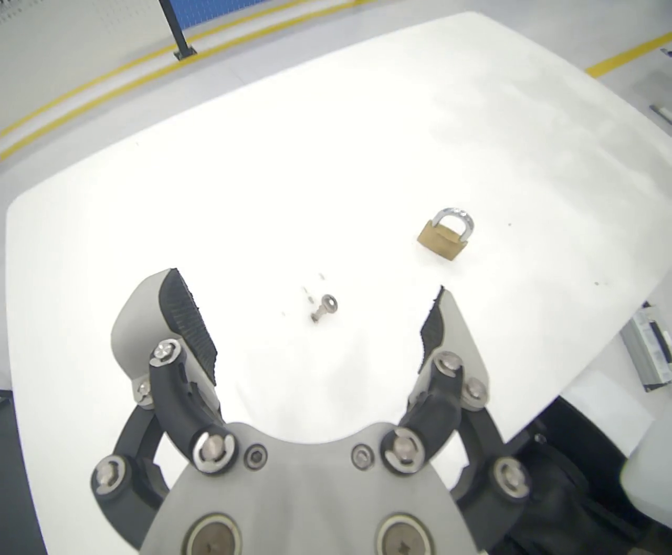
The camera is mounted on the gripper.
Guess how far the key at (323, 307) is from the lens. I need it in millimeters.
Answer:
It's about 252 millimeters away.
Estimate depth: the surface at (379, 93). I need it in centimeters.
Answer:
39.5 centimeters.
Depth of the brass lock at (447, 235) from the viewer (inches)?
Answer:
Estimated at 9.9 inches.
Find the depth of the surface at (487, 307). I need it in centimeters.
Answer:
Estimated at 25.1 centimeters.
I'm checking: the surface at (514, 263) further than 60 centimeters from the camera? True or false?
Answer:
False.
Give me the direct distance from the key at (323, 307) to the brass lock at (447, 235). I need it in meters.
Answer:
Around 0.145 meters, point to point.
